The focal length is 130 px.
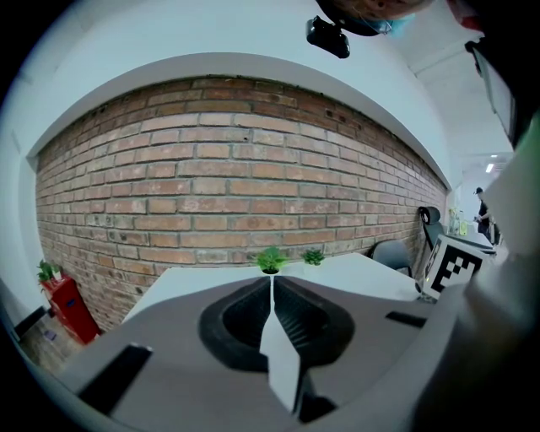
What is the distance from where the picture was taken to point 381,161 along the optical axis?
52.1 cm

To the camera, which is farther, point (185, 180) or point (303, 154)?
point (303, 154)

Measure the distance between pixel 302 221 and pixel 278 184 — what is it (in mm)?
157

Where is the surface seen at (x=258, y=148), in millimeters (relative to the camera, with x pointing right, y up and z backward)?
(-36, 220, -388)

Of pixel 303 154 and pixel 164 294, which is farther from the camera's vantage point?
pixel 303 154

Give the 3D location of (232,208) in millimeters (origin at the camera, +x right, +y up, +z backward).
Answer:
(-117, 20, -392)

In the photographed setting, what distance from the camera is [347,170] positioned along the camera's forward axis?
0.471 m

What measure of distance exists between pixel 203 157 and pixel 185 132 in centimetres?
11.5

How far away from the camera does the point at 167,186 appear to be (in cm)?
33.9

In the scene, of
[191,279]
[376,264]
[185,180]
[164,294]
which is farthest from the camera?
[376,264]

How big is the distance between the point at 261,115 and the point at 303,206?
354 mm

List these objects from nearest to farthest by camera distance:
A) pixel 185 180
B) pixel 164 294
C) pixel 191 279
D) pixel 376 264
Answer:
pixel 164 294 < pixel 191 279 < pixel 185 180 < pixel 376 264

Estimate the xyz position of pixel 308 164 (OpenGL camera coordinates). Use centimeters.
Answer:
(13.9, 18.4, -43.0)

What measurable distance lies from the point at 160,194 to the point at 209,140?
236 millimetres

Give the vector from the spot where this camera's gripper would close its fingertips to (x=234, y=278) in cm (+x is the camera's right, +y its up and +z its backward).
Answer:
(-11.4, -13.7, -23.9)

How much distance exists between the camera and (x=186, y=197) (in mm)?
357

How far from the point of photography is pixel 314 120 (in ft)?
1.361

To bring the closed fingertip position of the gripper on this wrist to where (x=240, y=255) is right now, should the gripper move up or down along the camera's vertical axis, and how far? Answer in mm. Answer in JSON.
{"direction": "down", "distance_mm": 82}

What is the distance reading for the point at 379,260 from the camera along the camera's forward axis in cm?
50.3

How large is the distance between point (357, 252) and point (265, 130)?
66.3cm

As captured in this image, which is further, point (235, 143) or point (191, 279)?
point (235, 143)

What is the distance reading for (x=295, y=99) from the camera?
1.272 feet

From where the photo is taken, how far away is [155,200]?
1.094 feet

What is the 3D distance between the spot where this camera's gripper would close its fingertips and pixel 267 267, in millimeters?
228

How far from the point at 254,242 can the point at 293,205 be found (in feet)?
0.601

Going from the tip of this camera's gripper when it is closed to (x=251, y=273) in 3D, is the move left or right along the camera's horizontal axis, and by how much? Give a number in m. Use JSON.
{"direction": "left", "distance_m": 0.067}

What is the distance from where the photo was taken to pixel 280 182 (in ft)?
1.364
